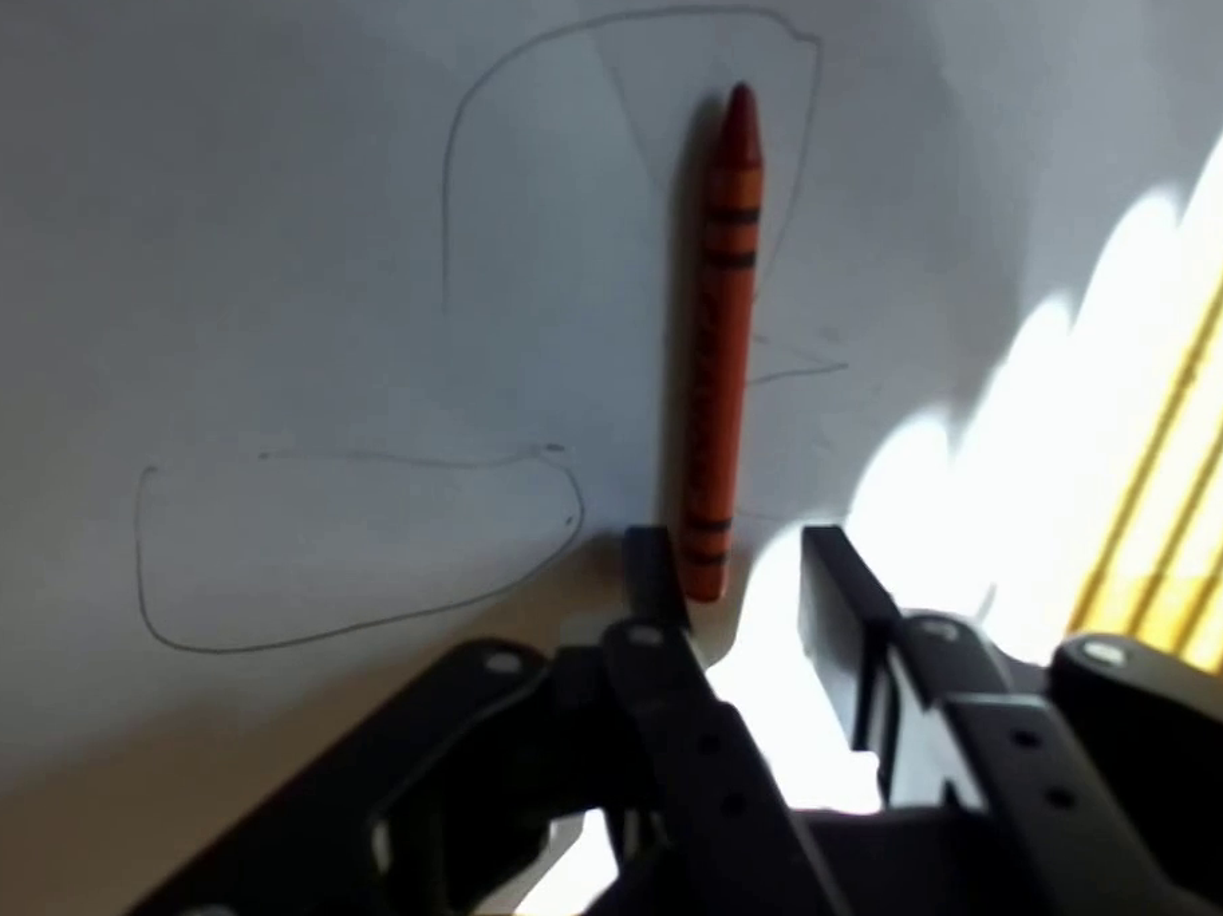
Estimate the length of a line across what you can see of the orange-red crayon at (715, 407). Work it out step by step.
True size ≈ 8.5 cm
Edges: (700, 600), (742, 84)
Size in pixels = √((742 - 700)² + (600 - 84)²) = 518 px
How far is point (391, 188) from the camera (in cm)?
13.5
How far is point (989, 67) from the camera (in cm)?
14.7
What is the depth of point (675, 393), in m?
0.158
